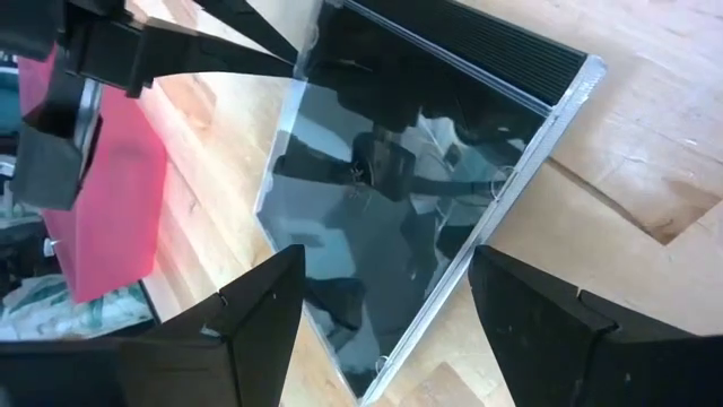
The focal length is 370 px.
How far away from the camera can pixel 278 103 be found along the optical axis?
0.220 meters

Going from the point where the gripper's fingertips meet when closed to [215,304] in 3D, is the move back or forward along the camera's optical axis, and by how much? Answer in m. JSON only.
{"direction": "back", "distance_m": 0.041}

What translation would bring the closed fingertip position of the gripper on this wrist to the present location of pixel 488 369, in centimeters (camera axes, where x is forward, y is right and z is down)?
(3.4, 4.0, 4.7)

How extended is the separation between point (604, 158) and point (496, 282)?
5.5 centimetres

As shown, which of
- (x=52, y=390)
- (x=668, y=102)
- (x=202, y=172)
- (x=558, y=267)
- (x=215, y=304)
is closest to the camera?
(x=52, y=390)

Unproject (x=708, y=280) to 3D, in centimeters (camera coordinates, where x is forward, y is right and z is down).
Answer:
(9.5, 9.1, 2.1)

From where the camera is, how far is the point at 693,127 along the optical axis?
0.094 m

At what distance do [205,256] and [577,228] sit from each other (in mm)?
297

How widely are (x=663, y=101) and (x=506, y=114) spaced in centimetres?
3.9

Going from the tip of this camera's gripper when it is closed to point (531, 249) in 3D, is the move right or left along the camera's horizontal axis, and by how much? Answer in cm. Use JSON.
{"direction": "right", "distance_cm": 4.9}

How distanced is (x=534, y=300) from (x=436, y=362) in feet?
0.329

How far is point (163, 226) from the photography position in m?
0.394

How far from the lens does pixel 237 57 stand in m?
0.166

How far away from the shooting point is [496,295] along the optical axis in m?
0.089

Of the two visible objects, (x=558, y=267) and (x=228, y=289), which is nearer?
(x=228, y=289)

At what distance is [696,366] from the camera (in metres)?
0.043

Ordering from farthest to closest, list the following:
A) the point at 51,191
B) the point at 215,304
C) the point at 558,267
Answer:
the point at 51,191, the point at 558,267, the point at 215,304

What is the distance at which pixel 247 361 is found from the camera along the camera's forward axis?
2.55 inches

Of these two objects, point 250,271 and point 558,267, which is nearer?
point 250,271

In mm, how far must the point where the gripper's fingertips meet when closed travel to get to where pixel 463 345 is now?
65

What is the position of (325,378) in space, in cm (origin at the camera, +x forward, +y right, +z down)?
(21.8, -2.0, 10.6)

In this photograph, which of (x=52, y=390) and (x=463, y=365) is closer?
(x=52, y=390)

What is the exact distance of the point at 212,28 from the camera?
26.3 cm

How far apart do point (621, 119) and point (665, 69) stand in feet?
0.050

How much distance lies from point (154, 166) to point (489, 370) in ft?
1.127

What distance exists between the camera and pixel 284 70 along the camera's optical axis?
0.600ft

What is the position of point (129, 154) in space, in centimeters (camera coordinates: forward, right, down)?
(32.4, -20.4, -4.1)
